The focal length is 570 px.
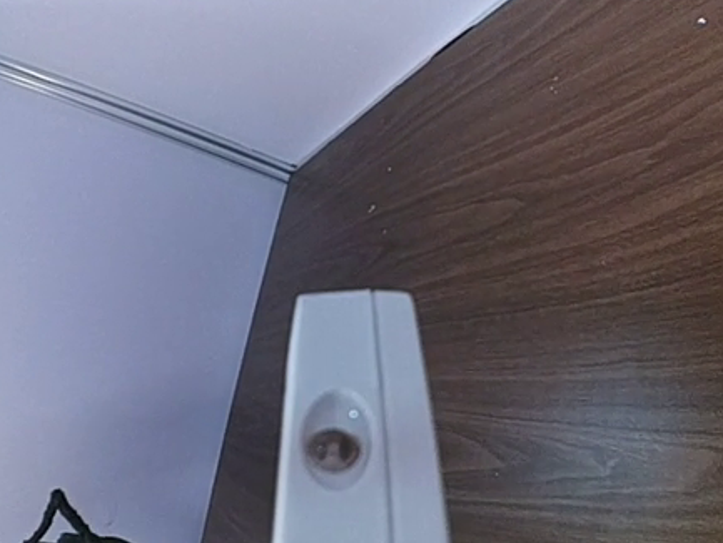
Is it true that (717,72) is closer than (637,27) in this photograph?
Yes

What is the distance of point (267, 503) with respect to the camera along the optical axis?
2.063 ft

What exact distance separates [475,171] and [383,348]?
0.431 m

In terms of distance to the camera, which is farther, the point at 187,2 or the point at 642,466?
the point at 187,2

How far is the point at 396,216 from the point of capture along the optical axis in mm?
581

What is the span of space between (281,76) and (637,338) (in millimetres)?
636

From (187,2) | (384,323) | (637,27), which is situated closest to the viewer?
(384,323)

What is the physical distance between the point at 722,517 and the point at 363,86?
2.235 ft

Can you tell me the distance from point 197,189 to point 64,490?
561mm

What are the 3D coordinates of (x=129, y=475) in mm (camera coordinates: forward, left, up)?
(816, 369, -328)

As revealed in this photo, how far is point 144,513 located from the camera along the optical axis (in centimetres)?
81.4

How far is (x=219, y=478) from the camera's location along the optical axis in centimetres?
82.1

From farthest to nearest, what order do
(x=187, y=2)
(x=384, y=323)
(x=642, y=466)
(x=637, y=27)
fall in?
(x=187, y=2) → (x=637, y=27) → (x=642, y=466) → (x=384, y=323)

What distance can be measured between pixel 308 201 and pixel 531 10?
0.480 meters

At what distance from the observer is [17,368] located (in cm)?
76.7

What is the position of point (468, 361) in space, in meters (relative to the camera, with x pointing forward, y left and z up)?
(0.404, -0.078, -0.065)

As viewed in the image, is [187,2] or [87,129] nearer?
[187,2]

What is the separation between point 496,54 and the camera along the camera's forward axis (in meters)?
0.502

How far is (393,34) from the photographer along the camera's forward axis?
2.103 feet

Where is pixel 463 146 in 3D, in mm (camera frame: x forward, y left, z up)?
(508, -94, 115)

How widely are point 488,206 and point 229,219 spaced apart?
63.5 cm

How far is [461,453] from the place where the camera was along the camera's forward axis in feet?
1.228

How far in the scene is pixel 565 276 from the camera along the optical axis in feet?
1.133
